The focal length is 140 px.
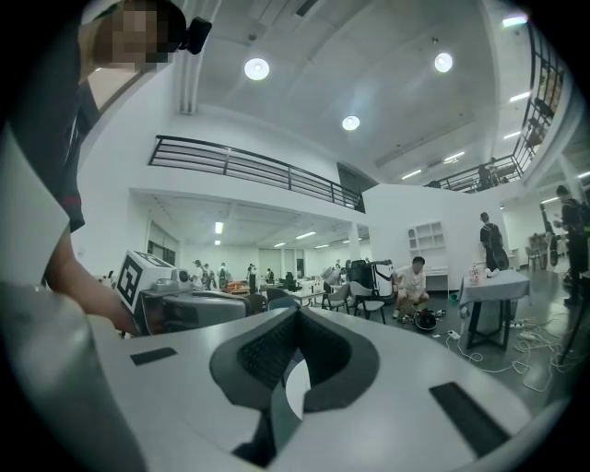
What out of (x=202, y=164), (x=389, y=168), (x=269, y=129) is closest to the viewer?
(x=202, y=164)

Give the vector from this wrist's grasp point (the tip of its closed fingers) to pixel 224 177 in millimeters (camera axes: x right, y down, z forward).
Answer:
(-1696, -1435, 2838)

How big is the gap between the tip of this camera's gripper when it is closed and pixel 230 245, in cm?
785.5

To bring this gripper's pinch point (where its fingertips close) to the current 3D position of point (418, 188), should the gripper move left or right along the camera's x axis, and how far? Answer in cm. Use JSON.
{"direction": "right", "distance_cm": 443.0}

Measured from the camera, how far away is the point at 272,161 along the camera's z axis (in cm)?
386.3

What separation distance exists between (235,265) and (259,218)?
3.859m

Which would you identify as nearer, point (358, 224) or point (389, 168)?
point (358, 224)

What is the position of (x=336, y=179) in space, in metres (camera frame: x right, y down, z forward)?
(1.659, -2.373, 5.494)

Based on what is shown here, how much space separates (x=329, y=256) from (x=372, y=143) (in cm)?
681.9

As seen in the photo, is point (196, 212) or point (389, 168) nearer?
point (196, 212)

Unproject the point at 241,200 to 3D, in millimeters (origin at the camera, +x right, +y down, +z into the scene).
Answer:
(-1310, -835, 3115)

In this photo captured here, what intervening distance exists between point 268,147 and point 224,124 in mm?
1632

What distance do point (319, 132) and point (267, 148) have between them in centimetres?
247.2

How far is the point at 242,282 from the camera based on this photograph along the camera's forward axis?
6.993 meters

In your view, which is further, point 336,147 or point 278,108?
point 336,147

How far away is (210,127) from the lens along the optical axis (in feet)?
10.365

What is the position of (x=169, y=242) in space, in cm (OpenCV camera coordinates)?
(-592.9, 33.3, 515.8)

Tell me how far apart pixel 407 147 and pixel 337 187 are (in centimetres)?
569.7

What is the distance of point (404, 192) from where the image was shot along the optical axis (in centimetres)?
438.7

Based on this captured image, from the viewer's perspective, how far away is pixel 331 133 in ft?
16.271

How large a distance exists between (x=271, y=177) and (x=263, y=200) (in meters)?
0.966

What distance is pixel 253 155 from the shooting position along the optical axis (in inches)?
141.57

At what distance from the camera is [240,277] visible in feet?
23.114

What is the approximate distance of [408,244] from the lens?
13.413 ft

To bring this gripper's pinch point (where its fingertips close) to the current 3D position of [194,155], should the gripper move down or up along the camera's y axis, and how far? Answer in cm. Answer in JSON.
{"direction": "up", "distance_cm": 211.2}

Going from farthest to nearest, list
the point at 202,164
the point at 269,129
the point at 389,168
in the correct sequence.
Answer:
the point at 389,168 > the point at 269,129 > the point at 202,164

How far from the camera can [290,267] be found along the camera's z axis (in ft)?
25.515
